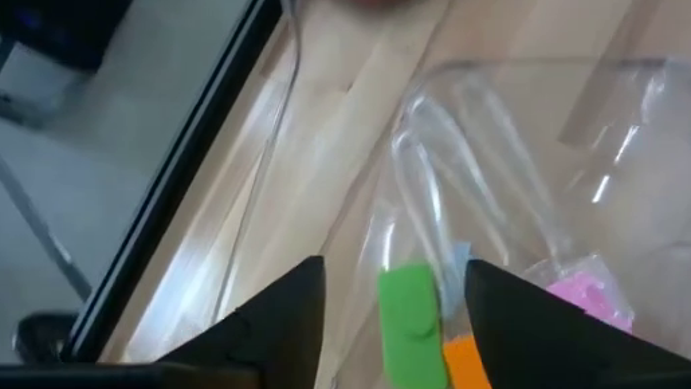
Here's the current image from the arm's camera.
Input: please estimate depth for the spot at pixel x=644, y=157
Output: The distance between the lens and the spot at pixel x=644, y=157 is 19cm.
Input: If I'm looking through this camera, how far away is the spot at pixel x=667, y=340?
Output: Relative to the camera, the spot at pixel x=667, y=340 sits at a depth of 17cm.
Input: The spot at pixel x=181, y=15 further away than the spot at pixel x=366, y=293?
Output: Yes
